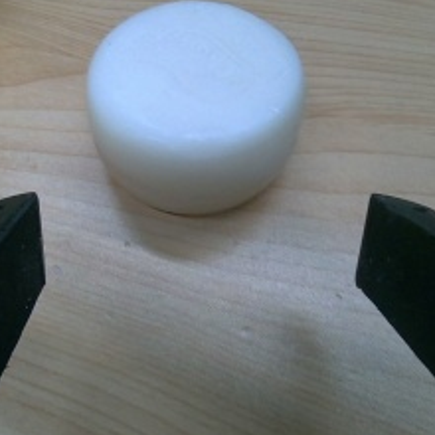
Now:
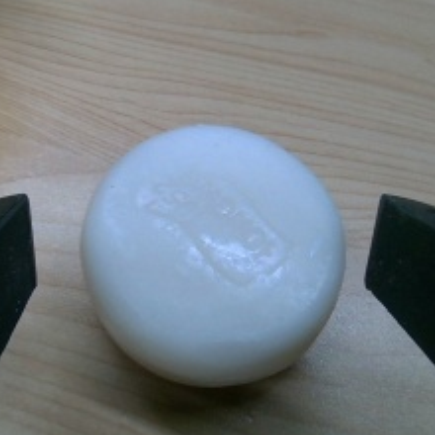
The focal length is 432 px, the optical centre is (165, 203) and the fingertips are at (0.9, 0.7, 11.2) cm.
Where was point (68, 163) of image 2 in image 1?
[76, 66]
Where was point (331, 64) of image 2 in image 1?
out of view
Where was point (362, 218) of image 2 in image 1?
[336, 94]
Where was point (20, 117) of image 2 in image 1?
[35, 36]
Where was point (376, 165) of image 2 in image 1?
[348, 54]
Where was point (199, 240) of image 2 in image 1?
[184, 73]
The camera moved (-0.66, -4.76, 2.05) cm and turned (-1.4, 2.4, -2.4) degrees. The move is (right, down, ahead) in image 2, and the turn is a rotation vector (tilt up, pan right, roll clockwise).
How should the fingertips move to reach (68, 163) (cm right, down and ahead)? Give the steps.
Match in image 1: (76, 66)
Lens distortion: small
With the camera's turn undone = (76, 66) rotated by (1.4, -2.4, 2.4) degrees = (62, 49)
Parallax in y = 49 − 163 = -114 px
Pixels from centre = 49 − 203 = -154 px
Depth = (focal length × move down − pixels from centre × move ahead) / parallax = (432 × (-4.76) − (-154) × 2.05) / (-114) = (-2056.32 − (-315.7)) / (-114) = -1740.62 / (-114) = 15.3 cm
Right of the camera = (x − centre x) × depth / focal length = (68 − 165) × 15.3 / 432 = -3.4 cm
Down from the camera = (y − centre y) × depth / focal length = (163 − 203) × 15.3 / 432 = -1.4 cm
From the fingertips = (right, down, depth) − fingertips = (-3.4, -1.4, 15.3) − (0.9, 0.7, 11.2) = (-4.3, -2.1, 4.1) cm
Between the fingers? no
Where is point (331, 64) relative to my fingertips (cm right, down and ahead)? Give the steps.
Match in image 1: out of view, so can't triangulate
Depth by eye ≈ 17.9 cm
Right of the camera = (x − centre x) × depth / focal length = (331 − 165) × 17.9 / 432 = 6.9 cm
Down from the camera = (y − centre y) × depth / focal length = (64 − 203) × 17.9 / 432 = -5.8 cm
From the fingertips = (right, down, depth) − fingertips = (6.9, -5.8, 17.9) − (0.9, 0.7, 11.2) = (6.0, -6.5, 6.7) cm
Between the fingers? no
